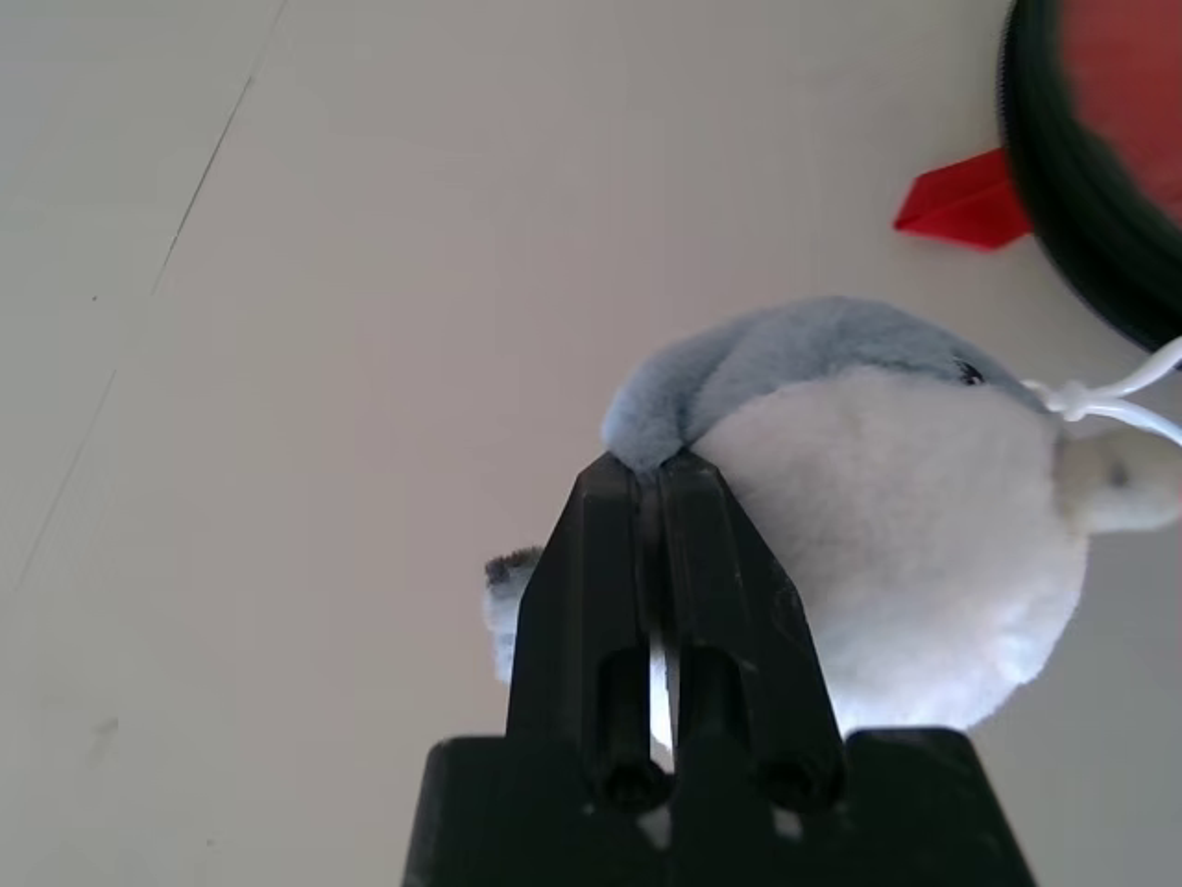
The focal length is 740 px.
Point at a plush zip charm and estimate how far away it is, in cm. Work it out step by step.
Location: (916, 488)
Endpoints: (816, 302), (1072, 610)
Apparent size = sqrt((1072 - 816)**2 + (610 - 302)**2) = 400 px
Real size ~ 6.1 cm
Distance = focal length * real size / apparent size = 740 * 6.1 / 400 = 11.3 cm
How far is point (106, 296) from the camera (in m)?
0.40
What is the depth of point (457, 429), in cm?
25.8
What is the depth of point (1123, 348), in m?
0.17
